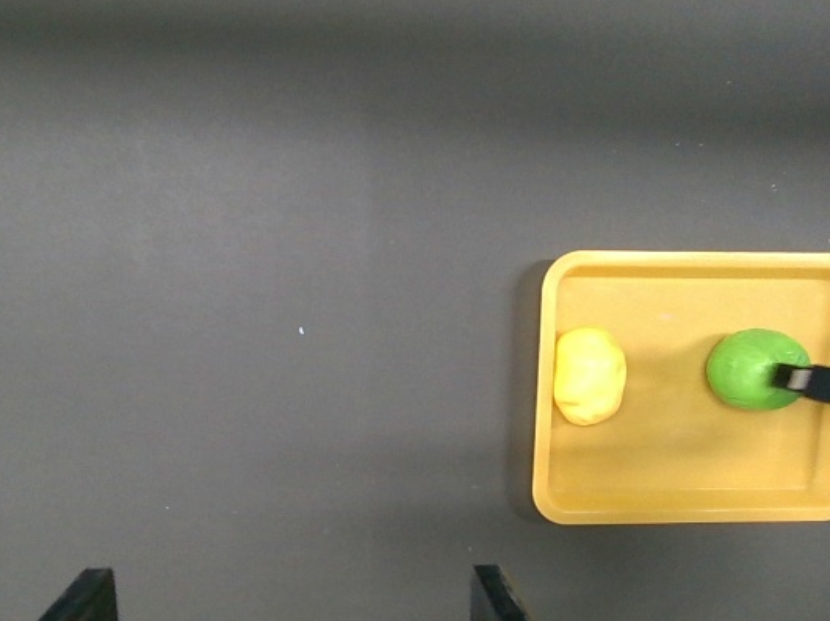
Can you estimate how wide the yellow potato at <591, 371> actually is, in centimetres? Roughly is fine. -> About 6 centimetres.
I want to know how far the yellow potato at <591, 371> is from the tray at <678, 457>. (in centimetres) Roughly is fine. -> About 16 centimetres.
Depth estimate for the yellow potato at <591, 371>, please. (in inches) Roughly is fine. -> About 21 inches.
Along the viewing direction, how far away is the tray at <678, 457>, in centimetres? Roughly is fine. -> About 61 centimetres.
